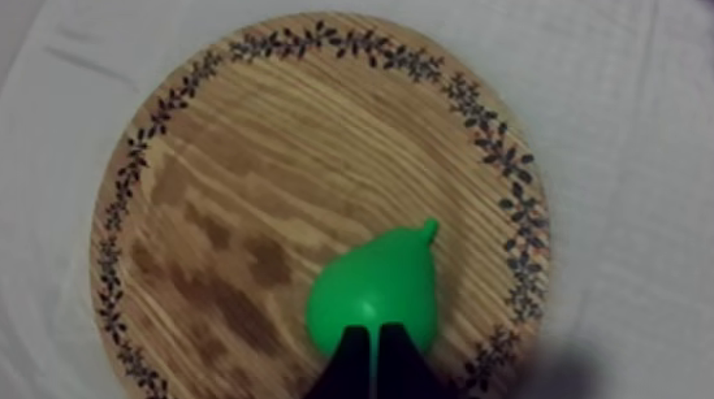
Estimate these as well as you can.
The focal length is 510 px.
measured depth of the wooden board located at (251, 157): 35 cm
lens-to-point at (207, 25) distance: 39 cm
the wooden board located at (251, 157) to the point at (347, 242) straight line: 9 cm
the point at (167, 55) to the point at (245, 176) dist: 15 cm
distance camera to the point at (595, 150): 29 cm
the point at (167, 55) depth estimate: 40 cm
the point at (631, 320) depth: 26 cm
